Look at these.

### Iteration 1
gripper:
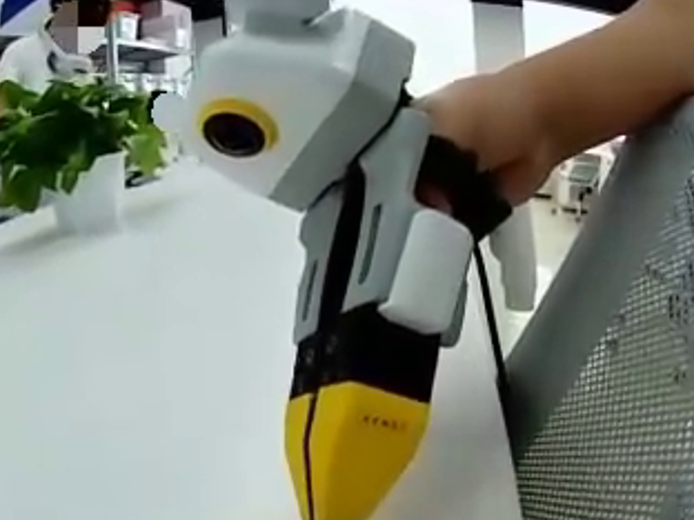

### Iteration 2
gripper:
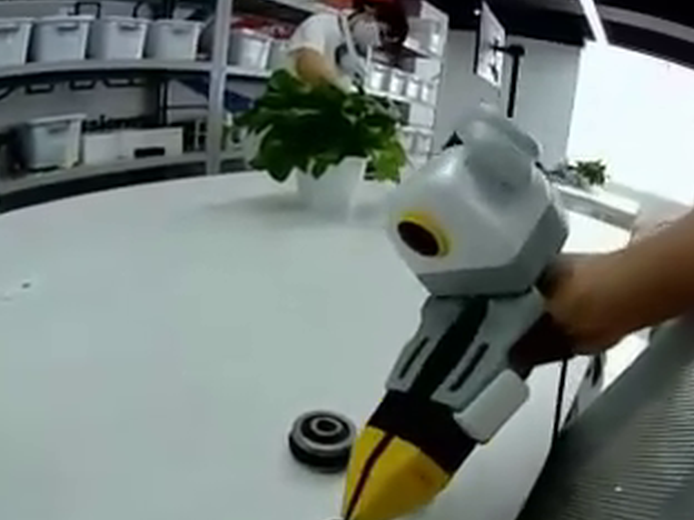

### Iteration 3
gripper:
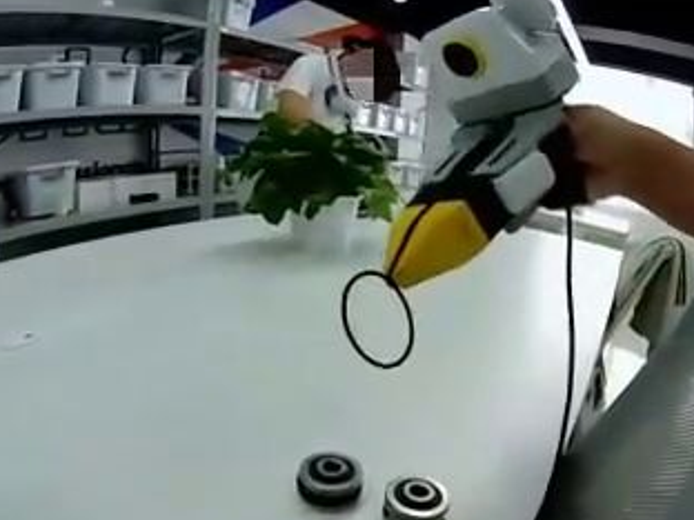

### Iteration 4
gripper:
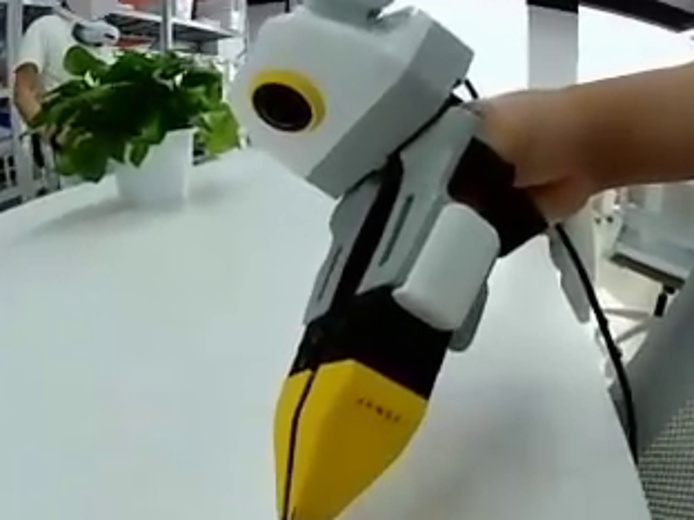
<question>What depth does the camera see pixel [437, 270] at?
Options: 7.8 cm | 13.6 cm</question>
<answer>13.6 cm</answer>
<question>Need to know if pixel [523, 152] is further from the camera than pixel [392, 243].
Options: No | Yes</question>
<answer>Yes</answer>
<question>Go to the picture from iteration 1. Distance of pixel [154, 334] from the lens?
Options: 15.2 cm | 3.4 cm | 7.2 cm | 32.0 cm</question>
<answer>32.0 cm</answer>
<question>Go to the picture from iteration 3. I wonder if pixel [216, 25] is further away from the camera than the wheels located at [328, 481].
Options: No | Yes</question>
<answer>Yes</answer>
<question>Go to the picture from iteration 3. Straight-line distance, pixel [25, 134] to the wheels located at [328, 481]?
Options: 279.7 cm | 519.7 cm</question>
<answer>279.7 cm</answer>
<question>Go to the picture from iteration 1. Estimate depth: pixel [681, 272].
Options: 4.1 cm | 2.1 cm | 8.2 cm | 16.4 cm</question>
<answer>16.4 cm</answer>
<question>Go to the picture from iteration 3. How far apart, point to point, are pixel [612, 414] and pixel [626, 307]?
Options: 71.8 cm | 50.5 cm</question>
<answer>71.8 cm</answer>
